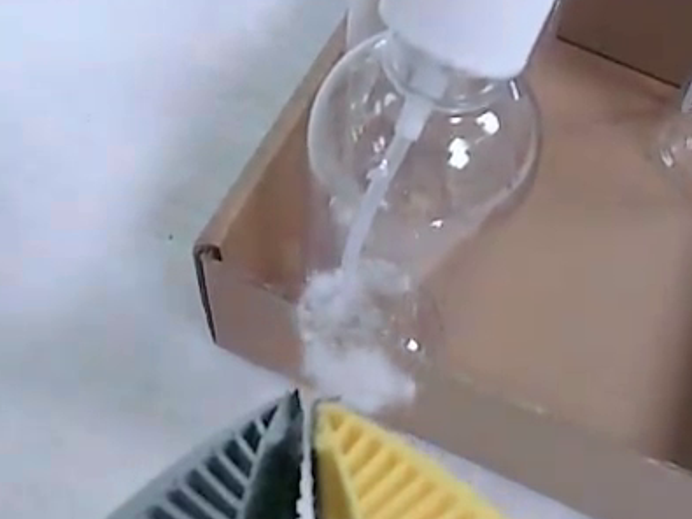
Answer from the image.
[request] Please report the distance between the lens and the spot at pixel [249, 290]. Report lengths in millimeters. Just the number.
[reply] 173
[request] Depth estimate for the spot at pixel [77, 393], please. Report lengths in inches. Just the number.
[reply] 8.0
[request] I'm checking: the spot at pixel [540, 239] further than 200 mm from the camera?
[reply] yes
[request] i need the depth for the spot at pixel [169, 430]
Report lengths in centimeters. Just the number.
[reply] 20.1
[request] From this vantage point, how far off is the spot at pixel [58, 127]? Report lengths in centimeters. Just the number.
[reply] 24.6
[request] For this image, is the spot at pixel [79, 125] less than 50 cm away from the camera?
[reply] yes
